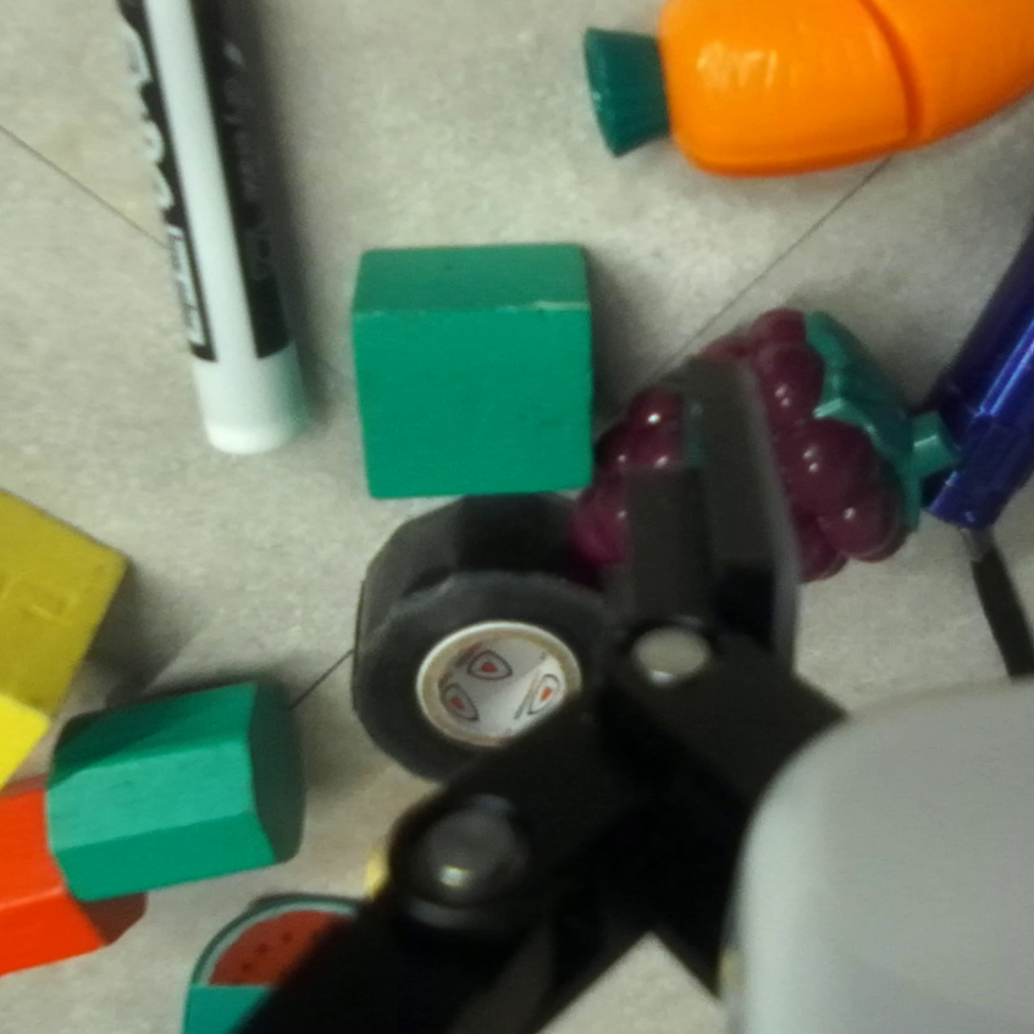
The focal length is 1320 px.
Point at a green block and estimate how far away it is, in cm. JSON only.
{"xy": [470, 313], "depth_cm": 21.5}
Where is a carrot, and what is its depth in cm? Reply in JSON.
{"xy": [828, 56], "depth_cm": 19.4}
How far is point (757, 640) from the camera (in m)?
0.112
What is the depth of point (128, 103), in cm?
21.7
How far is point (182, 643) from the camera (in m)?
0.275
